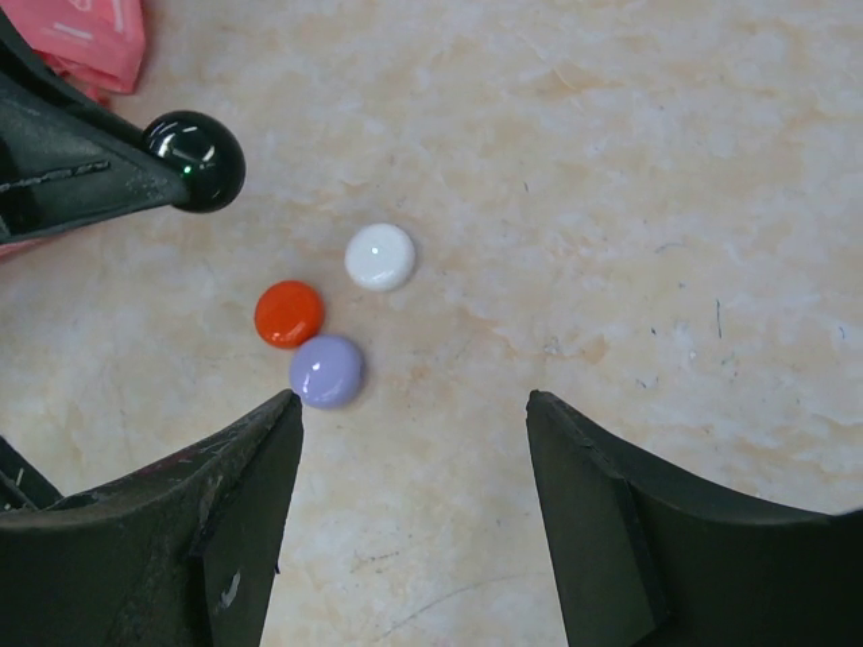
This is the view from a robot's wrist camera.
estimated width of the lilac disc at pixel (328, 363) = 0.047 m
